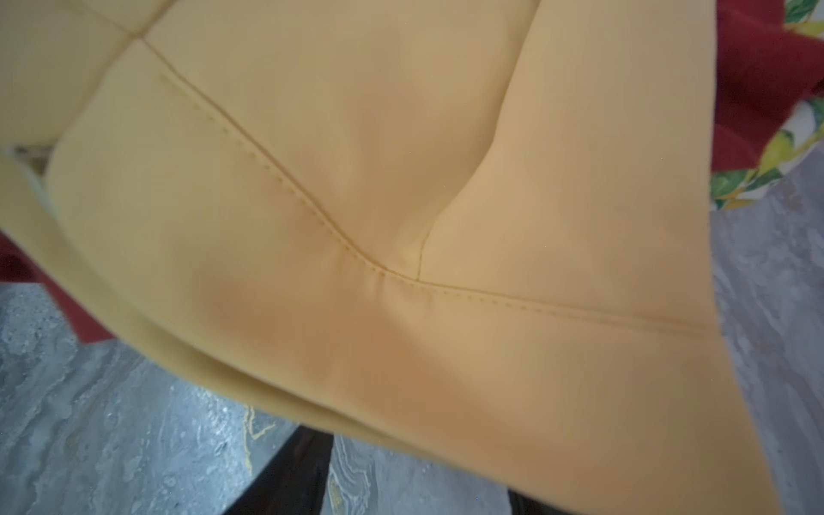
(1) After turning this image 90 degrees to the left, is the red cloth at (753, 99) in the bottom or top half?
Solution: top
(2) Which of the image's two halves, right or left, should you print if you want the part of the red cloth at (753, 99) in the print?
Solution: right
